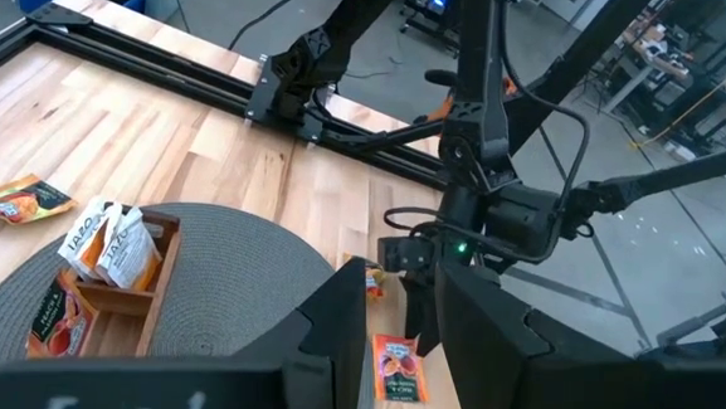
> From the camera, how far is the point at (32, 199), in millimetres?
417 mm
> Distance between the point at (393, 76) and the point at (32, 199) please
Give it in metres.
2.828 m
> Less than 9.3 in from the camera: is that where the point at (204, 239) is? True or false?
False
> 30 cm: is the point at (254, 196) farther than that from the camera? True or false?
True
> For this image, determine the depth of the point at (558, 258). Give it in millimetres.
2321 mm
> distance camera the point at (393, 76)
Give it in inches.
119.0 in
